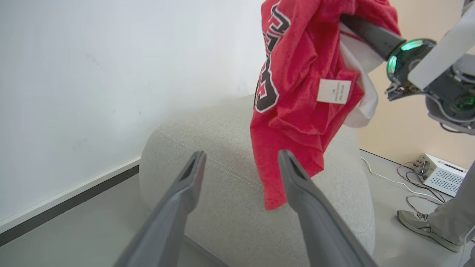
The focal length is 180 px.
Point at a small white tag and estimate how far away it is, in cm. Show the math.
Position in the image: (334, 91)
Edges: (318, 89), (348, 92)
Apparent size = √((348 − 318)² + (92 − 89)²) = 30 px
Physical size ≈ 3.3 cm
Depth = focal length × physical size ÷ apparent size = 180 × 3.3 ÷ 30 = 19.8 cm
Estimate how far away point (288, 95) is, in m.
0.20
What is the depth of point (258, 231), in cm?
34.0
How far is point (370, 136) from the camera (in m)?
1.46
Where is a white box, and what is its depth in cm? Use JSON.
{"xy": [439, 174], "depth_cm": 115.9}
